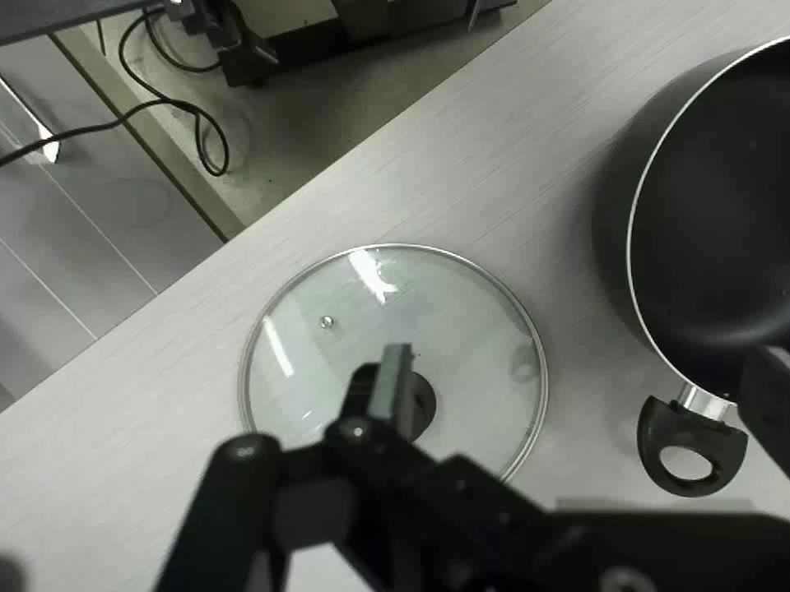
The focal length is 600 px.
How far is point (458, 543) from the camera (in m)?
0.084
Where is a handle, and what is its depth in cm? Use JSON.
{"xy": [674, 426], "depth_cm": 41.4}
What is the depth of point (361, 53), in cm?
132.7
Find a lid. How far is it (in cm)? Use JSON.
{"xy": [384, 294], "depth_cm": 48.2}
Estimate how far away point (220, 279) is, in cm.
47.1
